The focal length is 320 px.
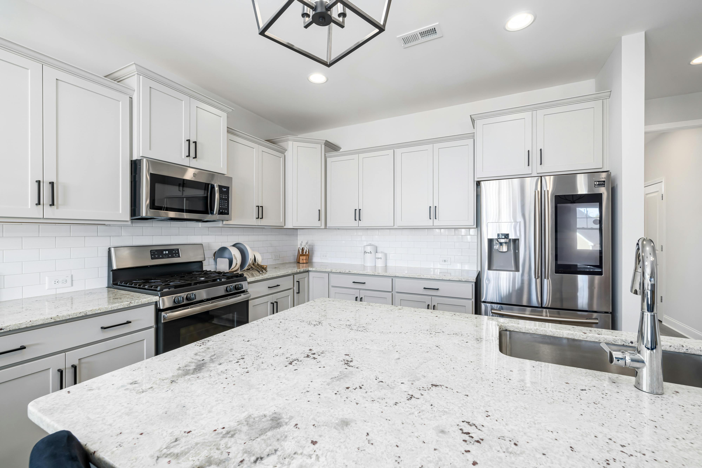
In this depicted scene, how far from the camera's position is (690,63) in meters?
2.63

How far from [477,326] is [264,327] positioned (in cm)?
86

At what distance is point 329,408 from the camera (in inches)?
27.7

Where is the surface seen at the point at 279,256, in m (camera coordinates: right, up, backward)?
(-0.92, -0.29, -4.09)

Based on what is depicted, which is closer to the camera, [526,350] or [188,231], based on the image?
[526,350]

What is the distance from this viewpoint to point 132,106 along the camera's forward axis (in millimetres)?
2213

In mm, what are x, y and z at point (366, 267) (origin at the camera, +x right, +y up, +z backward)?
(178, -393, -3760)

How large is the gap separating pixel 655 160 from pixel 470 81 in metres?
3.60

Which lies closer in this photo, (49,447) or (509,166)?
(49,447)

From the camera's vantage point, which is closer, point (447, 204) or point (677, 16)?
point (677, 16)

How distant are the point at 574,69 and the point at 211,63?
3097 millimetres

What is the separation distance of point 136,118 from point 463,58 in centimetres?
251

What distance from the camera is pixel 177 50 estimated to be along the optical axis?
8.07 ft

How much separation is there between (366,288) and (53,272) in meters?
2.49

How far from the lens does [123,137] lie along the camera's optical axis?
7.11 feet

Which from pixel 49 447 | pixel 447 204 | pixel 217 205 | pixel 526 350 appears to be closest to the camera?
pixel 49 447

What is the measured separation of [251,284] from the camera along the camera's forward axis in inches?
113

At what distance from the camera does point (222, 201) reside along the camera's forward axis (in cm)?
282

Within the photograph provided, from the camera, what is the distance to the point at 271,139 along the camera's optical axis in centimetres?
384

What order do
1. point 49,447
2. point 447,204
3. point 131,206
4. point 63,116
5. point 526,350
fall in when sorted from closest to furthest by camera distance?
point 49,447 → point 526,350 → point 63,116 → point 131,206 → point 447,204

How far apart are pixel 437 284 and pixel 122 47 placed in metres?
3.28

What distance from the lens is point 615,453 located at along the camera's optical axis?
56 cm

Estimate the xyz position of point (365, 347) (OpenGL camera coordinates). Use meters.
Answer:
(0.05, -0.38, -1.05)
